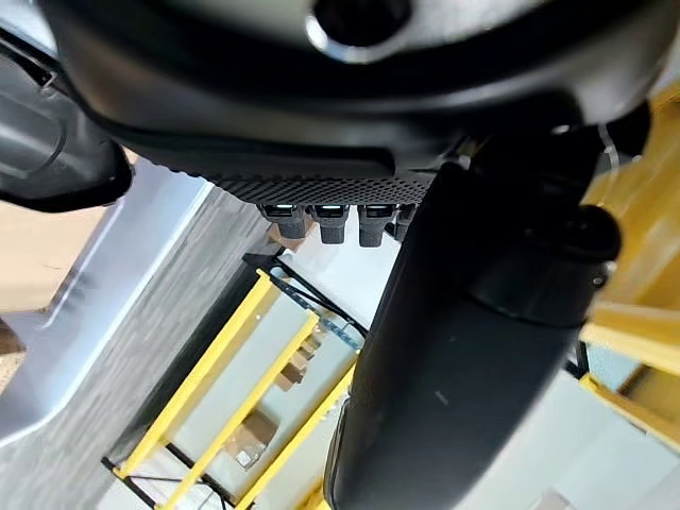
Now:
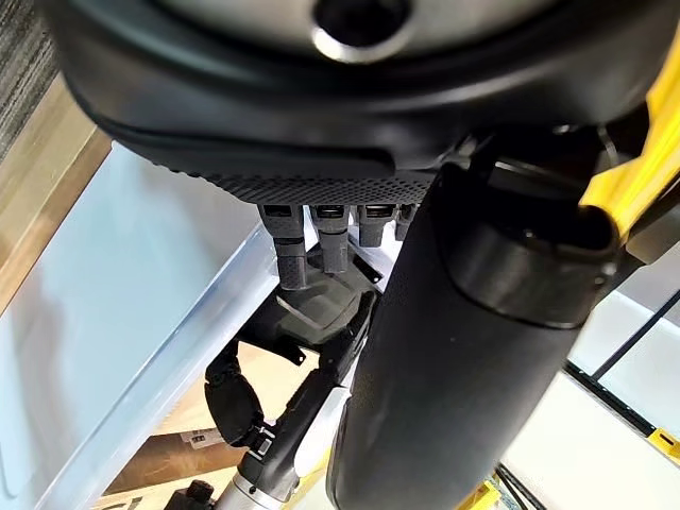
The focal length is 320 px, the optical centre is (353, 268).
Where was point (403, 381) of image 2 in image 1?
on the gripper
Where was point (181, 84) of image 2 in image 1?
on the gripper
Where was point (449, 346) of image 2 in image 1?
on the gripper
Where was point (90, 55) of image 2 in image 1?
on the gripper
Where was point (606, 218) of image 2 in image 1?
on the gripper
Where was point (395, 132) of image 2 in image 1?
on the gripper
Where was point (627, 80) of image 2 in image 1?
on the gripper
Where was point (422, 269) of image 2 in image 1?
on the gripper
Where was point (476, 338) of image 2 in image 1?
on the gripper
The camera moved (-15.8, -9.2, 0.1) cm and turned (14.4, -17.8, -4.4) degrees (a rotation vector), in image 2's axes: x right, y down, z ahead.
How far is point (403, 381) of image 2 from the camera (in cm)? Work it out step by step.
Match in image 1: it moves with the camera, so can't triangulate
Depth by eye ~ 6.5 cm
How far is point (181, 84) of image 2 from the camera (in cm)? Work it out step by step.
Match in image 1: it moves with the camera, so can't triangulate
Depth by eye ~ 4.5 cm
